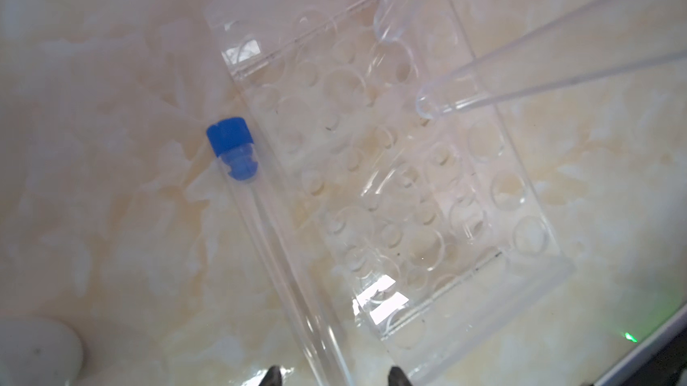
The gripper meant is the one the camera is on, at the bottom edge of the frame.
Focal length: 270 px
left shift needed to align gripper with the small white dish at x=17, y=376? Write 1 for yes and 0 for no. 1
